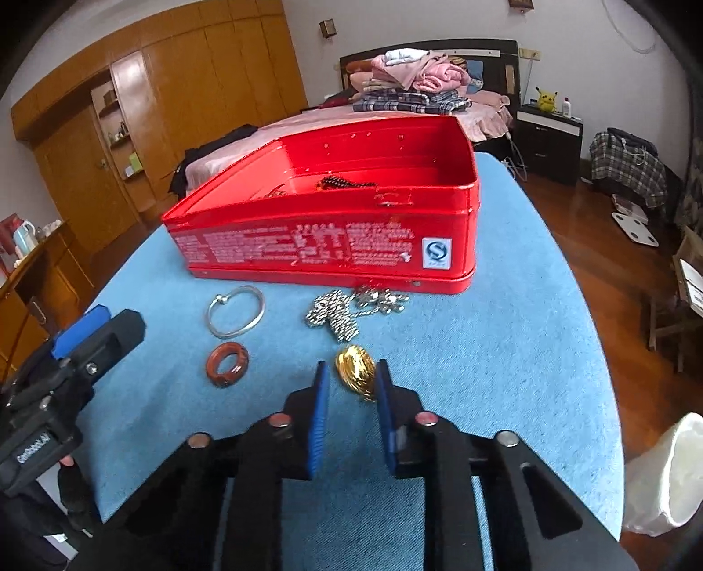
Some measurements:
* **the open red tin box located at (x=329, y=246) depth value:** 0.153 meters
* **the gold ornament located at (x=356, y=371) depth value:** 0.126 meters
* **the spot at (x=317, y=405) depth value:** 0.087 meters
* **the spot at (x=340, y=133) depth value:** 0.299 meters
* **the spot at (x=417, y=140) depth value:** 0.280 meters
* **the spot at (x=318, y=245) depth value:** 0.155 meters
